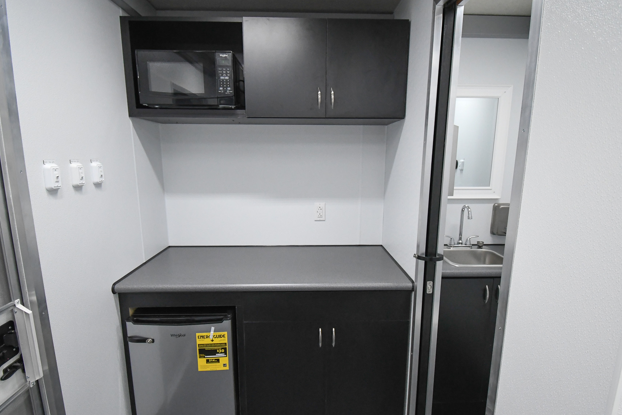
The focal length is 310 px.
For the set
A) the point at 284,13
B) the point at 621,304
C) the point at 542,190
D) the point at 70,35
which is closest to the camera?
the point at 621,304

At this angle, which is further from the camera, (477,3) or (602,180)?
(477,3)

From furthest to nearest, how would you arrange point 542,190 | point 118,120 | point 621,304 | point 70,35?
point 118,120
point 70,35
point 542,190
point 621,304

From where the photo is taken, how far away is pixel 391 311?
5.05 feet

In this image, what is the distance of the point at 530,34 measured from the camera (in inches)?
30.8

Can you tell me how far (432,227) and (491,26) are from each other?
5.09ft

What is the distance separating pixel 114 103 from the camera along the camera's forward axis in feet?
5.09

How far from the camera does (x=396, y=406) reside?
1601 mm

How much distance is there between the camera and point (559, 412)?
67cm

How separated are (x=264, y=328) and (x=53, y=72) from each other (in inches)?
54.5

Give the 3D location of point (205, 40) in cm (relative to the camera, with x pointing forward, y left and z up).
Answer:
(191, 64, 101)

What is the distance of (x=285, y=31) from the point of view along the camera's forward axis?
161 cm

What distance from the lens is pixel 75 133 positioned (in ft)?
4.15

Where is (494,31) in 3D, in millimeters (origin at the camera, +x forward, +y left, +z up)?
(2044, -1209, 1148)

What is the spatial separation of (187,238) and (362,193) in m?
1.26

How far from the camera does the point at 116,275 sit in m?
1.53

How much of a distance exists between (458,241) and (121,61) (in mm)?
2337

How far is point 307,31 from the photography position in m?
1.61

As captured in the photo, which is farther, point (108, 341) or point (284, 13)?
point (284, 13)

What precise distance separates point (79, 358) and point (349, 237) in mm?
1586

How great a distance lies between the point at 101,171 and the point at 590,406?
1807 millimetres

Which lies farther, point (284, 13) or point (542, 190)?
point (284, 13)

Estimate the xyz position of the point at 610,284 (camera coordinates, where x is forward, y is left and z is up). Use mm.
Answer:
(567, -567, -146)
